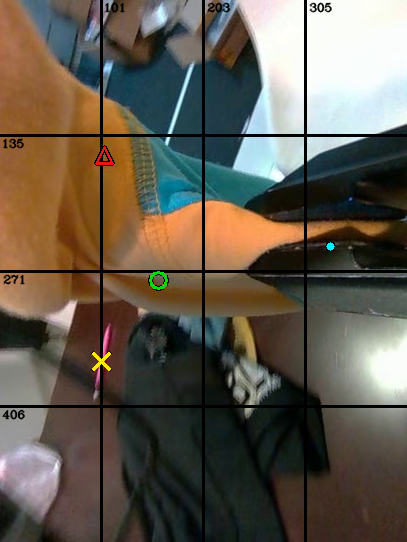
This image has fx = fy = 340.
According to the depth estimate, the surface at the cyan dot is 6.7 cm from the camera.
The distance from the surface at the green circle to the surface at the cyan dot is 5.3 cm.
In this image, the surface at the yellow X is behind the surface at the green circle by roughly 52.1 cm.
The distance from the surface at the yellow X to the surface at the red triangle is 57.8 cm.
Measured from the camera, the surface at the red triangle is 10.0 cm away.
